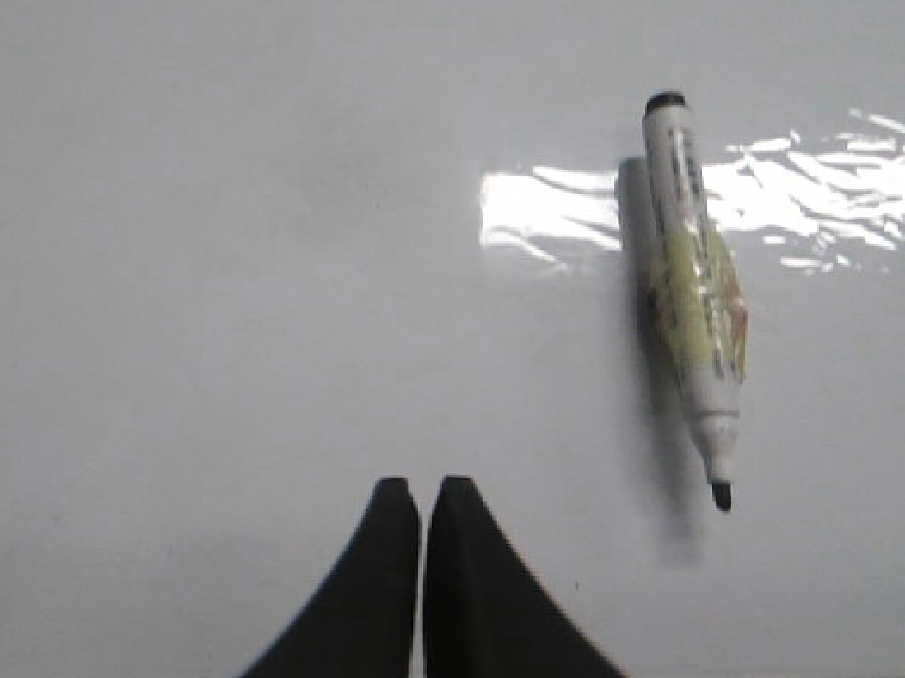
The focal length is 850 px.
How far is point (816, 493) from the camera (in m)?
0.257
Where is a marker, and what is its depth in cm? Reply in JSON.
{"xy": [695, 296], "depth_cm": 25.2}
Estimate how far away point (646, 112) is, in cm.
28.3
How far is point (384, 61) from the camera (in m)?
0.314
